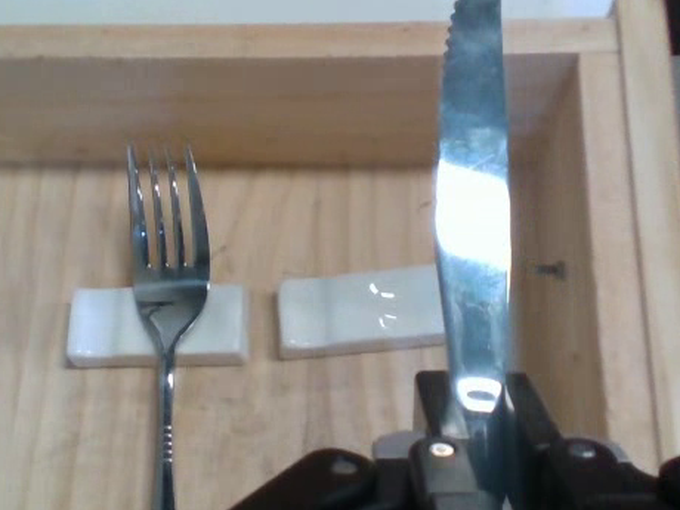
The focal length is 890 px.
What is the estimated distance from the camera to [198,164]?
0.419 meters

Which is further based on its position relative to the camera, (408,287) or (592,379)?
(408,287)

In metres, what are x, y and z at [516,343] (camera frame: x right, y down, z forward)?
(0.075, 0.038, 0.383)

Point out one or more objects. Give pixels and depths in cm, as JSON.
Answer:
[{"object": "serrated table knife", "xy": [475, 206], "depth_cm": 17.9}, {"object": "fork", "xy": [167, 352], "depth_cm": 37.3}]

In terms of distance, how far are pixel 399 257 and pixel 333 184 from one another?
4.8 centimetres

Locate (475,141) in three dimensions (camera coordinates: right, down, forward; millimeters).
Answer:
(27, -23, 181)

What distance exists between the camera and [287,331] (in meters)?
0.376

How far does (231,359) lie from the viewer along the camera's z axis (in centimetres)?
37.8

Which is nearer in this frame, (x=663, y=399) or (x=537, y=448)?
(x=537, y=448)

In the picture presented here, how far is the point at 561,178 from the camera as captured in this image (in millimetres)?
353

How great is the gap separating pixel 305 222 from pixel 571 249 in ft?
0.418

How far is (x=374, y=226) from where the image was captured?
1.332ft

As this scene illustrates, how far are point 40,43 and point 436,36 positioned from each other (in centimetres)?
15.4

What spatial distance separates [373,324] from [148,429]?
4.12 inches

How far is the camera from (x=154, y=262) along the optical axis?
38.5 centimetres

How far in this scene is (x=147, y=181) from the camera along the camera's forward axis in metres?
0.410

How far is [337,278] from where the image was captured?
383 millimetres

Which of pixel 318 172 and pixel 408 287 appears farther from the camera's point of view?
pixel 318 172
